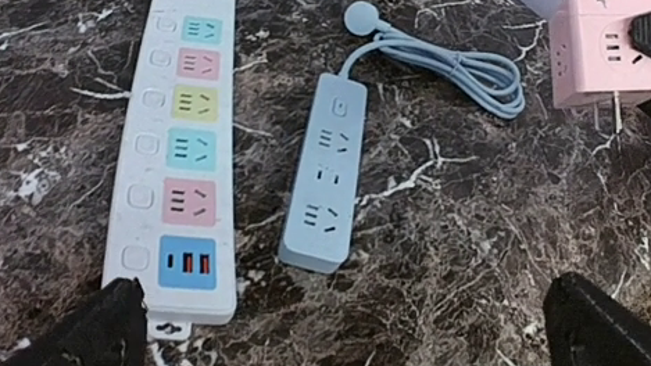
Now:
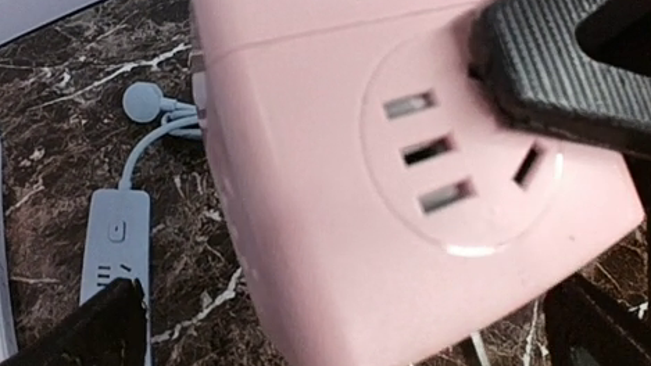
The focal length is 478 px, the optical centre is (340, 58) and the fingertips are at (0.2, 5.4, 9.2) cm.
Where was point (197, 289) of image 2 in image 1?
[386, 173]
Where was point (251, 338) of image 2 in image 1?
[421, 222]
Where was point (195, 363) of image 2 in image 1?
[374, 228]
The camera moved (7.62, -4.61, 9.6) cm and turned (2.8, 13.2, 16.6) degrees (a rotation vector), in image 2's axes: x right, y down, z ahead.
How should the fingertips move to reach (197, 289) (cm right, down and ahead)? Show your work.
In image 1: (386, 173)
Lens distortion: too large to triangulate
Depth by eye ≈ 29.1 cm
Right of the camera ≈ -9.8 cm
Down from the camera ≈ 15.8 cm
Offset = (right, down, depth) - fingertips = (-9.8, 15.8, 29.1) - (0.2, 5.4, 9.2) = (-10.0, 10.4, 19.9) cm
Between the fingers? no
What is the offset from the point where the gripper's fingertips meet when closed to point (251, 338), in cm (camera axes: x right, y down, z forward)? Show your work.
In image 1: (421, 222)
Lens distortion: too large to triangulate
Depth by eye ≈ 27.0 cm
Right of the camera ≈ -5.8 cm
Down from the camera ≈ 18.2 cm
Offset = (right, down, depth) - fingertips = (-5.8, 18.2, 27.0) - (0.2, 5.4, 9.2) = (-6.0, 12.8, 17.8) cm
Between the fingers? no
